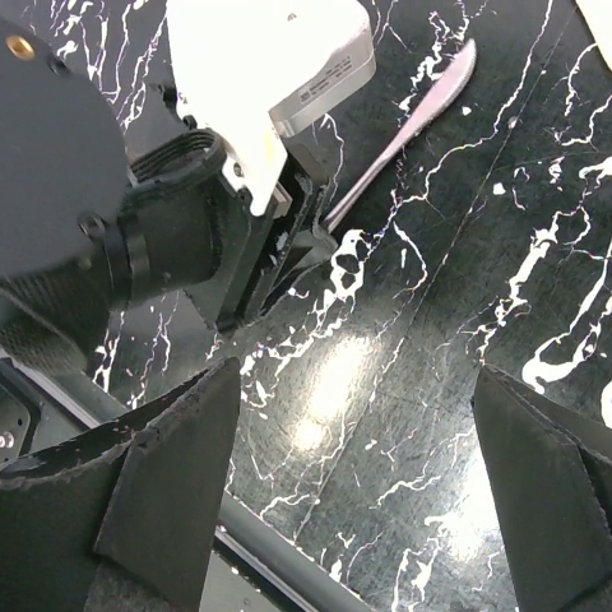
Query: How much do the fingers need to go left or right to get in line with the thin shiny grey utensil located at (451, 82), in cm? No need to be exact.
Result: 6 centimetres to the right
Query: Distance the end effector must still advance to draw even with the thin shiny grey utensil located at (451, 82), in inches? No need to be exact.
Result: 8 inches
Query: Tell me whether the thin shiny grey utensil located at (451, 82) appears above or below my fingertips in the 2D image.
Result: above
